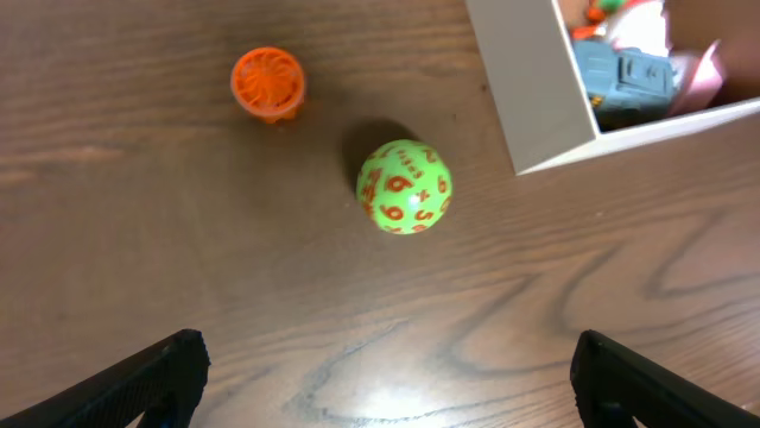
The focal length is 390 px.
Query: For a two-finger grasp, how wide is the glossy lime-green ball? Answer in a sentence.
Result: To fit around the glossy lime-green ball, the fingers should spread 2.4 inches.
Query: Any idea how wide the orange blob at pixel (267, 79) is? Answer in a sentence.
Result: Measured across, the orange blob at pixel (267, 79) comes to 2.2 inches.
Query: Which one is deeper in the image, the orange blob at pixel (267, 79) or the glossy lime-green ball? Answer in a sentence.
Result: Of the glossy lime-green ball and the orange blob at pixel (267, 79), the camera is farther from the orange blob.
